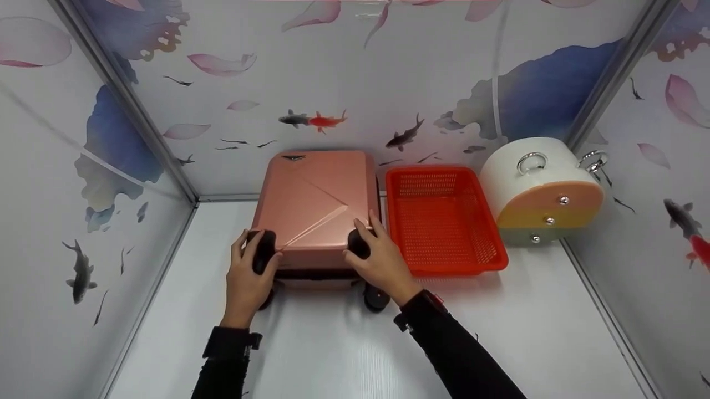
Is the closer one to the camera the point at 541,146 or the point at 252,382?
the point at 252,382

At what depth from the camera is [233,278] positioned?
1.905 ft

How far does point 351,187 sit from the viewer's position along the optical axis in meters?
0.73

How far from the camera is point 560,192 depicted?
0.66m

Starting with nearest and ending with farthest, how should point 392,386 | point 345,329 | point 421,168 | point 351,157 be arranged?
point 392,386
point 345,329
point 351,157
point 421,168

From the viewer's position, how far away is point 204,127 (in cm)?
85.8

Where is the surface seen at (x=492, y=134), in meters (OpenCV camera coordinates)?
(0.417, -0.189, 0.863)

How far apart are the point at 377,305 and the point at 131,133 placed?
78.2 centimetres

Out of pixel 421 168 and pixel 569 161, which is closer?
pixel 569 161

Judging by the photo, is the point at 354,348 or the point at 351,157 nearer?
the point at 354,348

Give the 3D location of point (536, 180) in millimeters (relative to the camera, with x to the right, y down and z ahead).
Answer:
(425, -41, 670)

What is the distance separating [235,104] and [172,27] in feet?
0.69

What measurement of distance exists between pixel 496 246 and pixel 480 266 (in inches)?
2.79

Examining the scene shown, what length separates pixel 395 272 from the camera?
0.56 m

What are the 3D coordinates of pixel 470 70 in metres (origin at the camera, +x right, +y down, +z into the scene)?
(0.298, -0.317, 0.726)

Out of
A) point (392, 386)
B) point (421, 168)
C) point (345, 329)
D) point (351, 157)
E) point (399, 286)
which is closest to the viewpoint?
point (399, 286)

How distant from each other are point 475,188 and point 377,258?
453 millimetres

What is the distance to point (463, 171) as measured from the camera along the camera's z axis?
35.95 inches

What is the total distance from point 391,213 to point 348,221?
0.18 meters

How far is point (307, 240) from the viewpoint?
63.9 cm

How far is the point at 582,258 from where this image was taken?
2.787 feet

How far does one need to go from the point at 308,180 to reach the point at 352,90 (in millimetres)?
266

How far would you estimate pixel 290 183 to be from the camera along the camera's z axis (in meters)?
0.74
